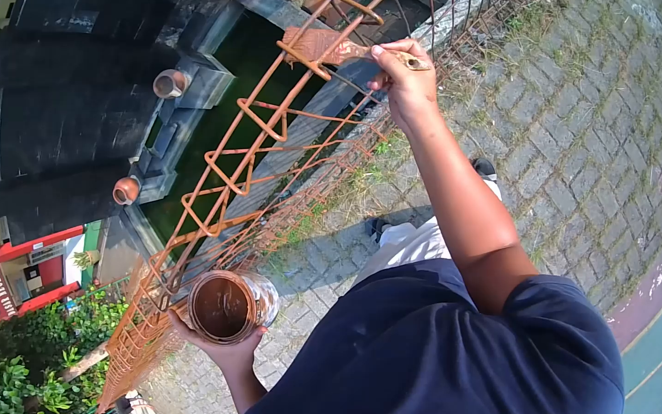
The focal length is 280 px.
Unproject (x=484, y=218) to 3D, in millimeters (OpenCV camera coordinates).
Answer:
(194, 11, 319)

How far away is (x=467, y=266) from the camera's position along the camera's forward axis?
0.341 metres

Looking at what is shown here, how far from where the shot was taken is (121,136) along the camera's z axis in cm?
201.3

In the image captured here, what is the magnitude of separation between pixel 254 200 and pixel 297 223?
63.4 cm

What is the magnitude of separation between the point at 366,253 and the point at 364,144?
0.530m

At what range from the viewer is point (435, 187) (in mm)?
352

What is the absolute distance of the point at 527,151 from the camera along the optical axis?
0.998 meters

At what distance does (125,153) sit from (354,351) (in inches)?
110.84

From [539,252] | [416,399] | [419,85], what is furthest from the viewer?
[539,252]

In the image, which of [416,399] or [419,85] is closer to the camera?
[416,399]

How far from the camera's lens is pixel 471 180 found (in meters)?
0.328

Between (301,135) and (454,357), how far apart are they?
1655 mm

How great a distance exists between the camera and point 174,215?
3037mm

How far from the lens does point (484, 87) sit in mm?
1028

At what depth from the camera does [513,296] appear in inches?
8.78

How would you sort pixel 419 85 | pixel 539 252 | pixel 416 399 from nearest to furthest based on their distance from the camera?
pixel 416 399 → pixel 419 85 → pixel 539 252

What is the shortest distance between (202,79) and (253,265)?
57.22 inches

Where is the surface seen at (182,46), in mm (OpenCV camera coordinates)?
(-1177, -1358, 1830)

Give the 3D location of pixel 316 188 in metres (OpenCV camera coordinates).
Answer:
(-0.067, -0.087, 1.339)

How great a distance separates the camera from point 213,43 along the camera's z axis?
2079mm

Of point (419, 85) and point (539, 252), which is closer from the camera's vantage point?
point (419, 85)

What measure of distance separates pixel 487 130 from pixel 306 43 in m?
1.030
